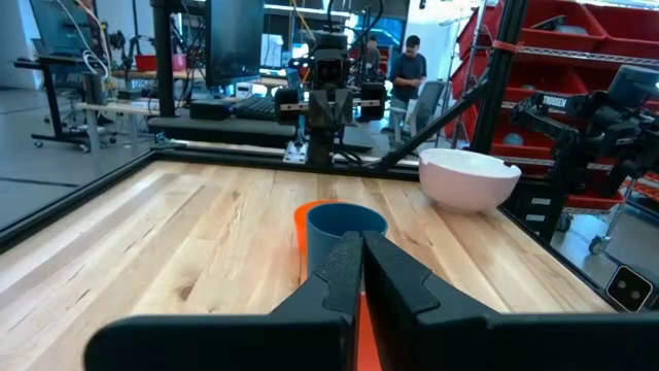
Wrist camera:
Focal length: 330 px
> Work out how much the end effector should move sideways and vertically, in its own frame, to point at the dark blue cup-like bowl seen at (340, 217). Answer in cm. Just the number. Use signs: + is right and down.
[-0.2, 9.6]
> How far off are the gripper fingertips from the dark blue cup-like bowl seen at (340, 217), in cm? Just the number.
25.1
